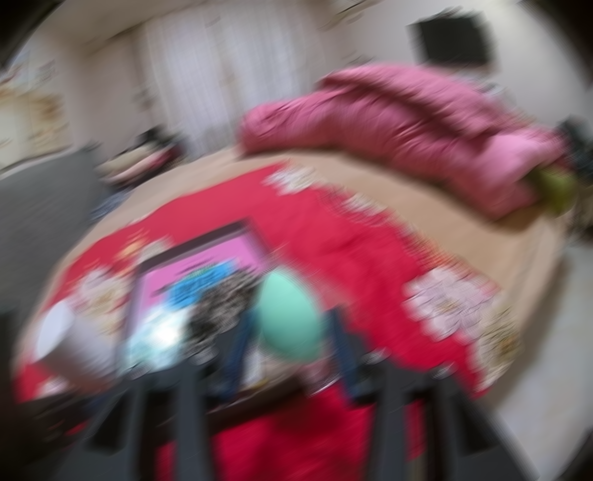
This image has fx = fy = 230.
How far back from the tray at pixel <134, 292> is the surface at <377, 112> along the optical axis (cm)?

20.1 cm

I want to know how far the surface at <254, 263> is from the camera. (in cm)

33.7 cm

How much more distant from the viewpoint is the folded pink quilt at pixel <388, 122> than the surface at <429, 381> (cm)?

40.9 cm

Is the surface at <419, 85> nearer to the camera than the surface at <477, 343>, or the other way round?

the surface at <477, 343>

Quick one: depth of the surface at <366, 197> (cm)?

45.0 cm

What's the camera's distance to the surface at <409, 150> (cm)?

43.6 cm

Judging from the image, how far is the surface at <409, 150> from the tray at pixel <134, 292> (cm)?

62.0 cm

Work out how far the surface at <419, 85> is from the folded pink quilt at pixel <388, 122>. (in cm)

13.6 cm

